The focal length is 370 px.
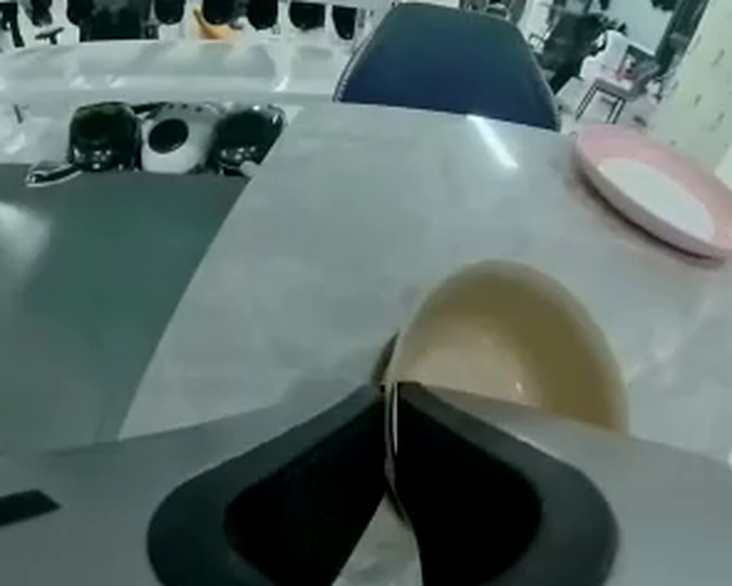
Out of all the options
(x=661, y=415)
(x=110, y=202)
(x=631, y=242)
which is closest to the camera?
(x=661, y=415)

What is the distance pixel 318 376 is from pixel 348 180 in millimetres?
184

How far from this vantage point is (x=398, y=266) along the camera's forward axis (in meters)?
0.268

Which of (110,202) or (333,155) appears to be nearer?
(333,155)

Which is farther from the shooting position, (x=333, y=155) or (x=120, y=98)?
(x=120, y=98)

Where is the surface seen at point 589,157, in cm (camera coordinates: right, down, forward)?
(24.9, -14.1, 35.6)

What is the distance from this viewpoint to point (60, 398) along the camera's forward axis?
2.577 ft

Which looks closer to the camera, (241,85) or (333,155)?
(333,155)

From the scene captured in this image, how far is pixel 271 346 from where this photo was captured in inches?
8.61

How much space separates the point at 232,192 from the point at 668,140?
11.290 feet

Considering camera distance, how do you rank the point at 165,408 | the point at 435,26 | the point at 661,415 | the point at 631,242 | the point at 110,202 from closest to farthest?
the point at 165,408 < the point at 661,415 < the point at 631,242 < the point at 435,26 < the point at 110,202

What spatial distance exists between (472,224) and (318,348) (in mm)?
171

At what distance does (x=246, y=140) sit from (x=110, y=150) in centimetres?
55.7

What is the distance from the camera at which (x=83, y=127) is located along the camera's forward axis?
1.220 metres

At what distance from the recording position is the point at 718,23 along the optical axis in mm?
1714

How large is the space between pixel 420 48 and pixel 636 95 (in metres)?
3.594

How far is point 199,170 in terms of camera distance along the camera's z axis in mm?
1365

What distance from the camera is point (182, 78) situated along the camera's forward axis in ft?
3.757

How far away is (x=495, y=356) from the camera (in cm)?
17.0

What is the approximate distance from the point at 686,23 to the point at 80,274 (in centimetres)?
513.3

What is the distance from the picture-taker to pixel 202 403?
0.193 metres

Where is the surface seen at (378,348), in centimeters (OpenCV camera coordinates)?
(0.7, 3.3, 22.7)

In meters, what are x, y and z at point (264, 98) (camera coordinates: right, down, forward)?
(-0.379, -0.684, 1.207)
